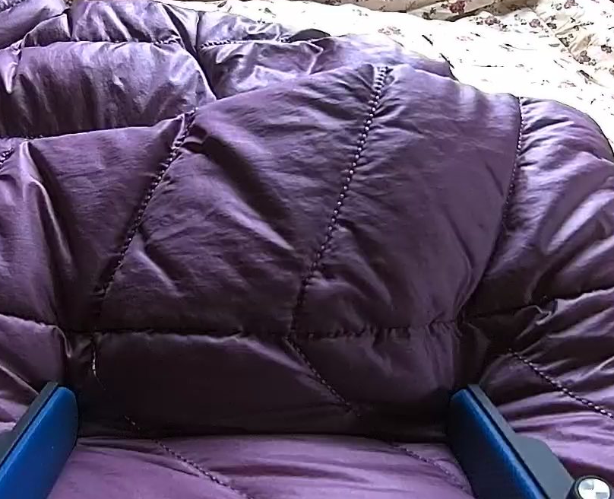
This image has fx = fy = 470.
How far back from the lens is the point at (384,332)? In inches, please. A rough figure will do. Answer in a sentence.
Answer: From the lens, the point at (384,332) is about 4in away.
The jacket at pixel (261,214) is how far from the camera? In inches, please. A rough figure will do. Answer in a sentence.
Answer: The photo places the jacket at pixel (261,214) at a depth of 4in.
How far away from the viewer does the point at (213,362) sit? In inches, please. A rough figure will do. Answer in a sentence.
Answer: Looking through the camera, the point at (213,362) is about 4in away.
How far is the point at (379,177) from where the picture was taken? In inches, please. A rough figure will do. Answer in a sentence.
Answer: The distance between the lens and the point at (379,177) is 4in.
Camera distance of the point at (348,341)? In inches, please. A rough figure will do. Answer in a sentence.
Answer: The camera sees the point at (348,341) at a depth of 4in.
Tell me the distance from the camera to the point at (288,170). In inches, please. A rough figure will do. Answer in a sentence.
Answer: The range from the camera to the point at (288,170) is 4in.
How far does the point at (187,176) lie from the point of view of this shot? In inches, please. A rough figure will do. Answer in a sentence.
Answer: The distance from the camera to the point at (187,176) comes out to 4in.
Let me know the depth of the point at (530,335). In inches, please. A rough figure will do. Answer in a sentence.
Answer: In this image, the depth of the point at (530,335) is roughly 4in.
